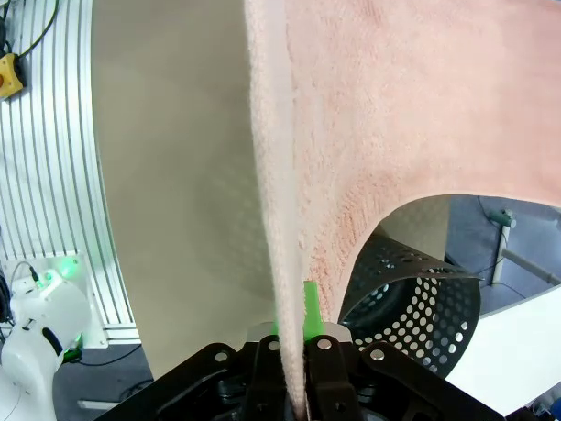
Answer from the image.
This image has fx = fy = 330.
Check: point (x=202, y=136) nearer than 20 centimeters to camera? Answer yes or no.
No
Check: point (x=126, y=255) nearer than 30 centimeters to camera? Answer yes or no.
No
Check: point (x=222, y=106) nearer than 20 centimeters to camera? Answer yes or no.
No
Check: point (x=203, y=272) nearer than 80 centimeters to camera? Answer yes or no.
Yes
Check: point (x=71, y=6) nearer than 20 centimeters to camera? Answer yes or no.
No
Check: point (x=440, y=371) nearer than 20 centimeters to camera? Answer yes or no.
No
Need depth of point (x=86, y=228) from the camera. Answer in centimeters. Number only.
60.4
